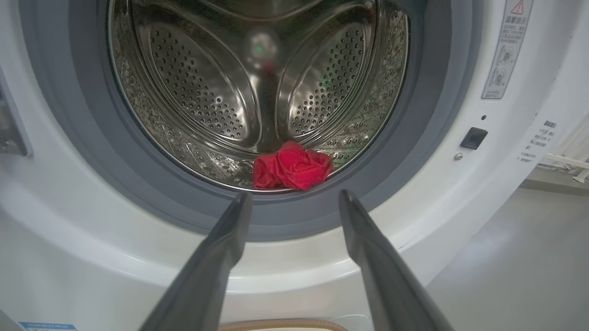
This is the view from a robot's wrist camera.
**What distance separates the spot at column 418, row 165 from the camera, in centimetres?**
22.3 cm or so.

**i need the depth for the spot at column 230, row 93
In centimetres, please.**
It's 49.6 cm away.

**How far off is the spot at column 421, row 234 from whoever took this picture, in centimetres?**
Somewhere near 26.3 cm.

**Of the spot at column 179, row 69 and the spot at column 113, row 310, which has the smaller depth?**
Should be the spot at column 113, row 310.

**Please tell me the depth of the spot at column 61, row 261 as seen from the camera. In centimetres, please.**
19.8 cm from the camera.

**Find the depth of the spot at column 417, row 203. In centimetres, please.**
The spot at column 417, row 203 sits about 25.5 cm away.

